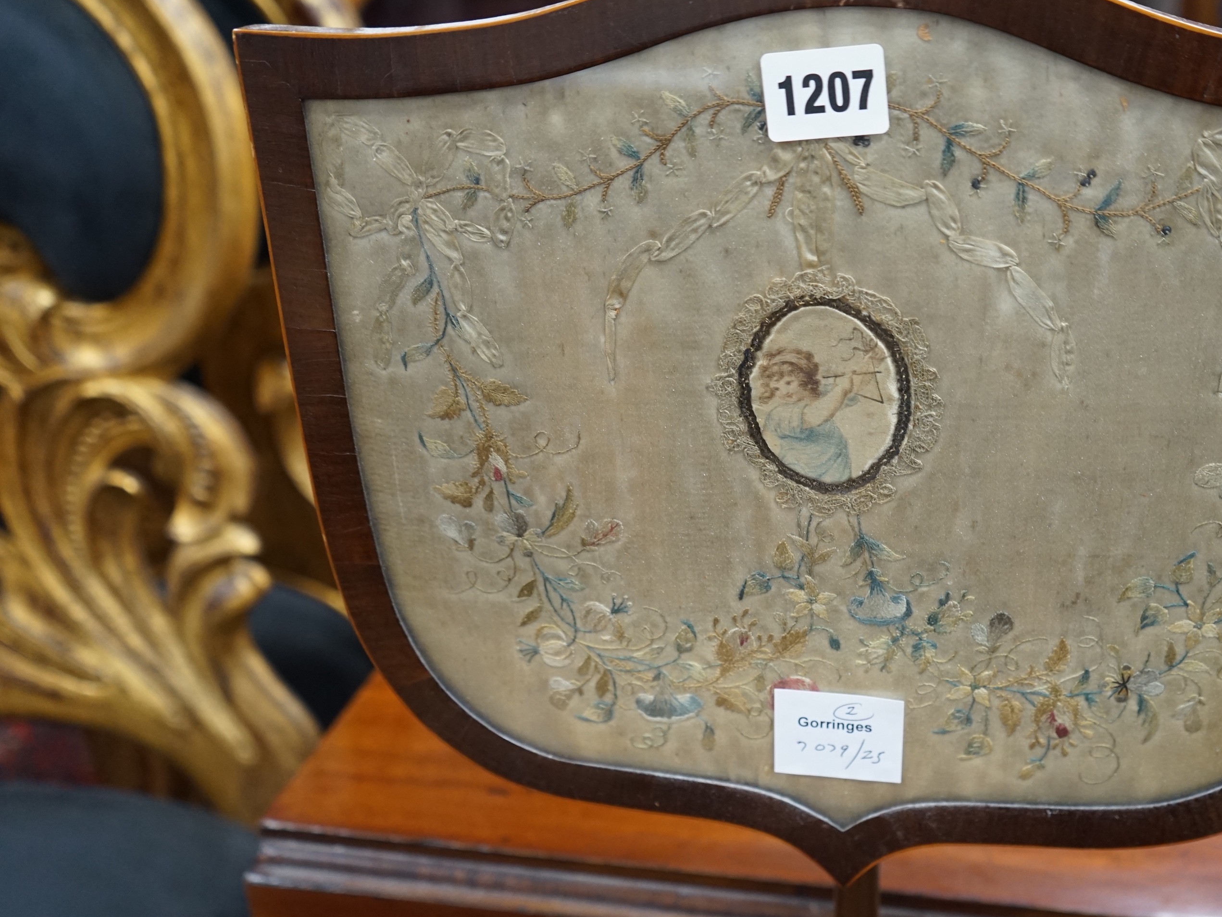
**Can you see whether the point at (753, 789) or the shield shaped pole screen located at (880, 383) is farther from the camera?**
the point at (753, 789)

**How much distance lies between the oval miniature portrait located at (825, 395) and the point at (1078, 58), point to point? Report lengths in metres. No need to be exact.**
about 0.13 m

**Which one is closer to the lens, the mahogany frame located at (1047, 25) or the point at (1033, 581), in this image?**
the mahogany frame located at (1047, 25)

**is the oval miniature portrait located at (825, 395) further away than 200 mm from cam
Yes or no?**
yes

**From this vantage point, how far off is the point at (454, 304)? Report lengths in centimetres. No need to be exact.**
about 49 cm

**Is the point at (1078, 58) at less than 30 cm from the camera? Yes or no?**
no

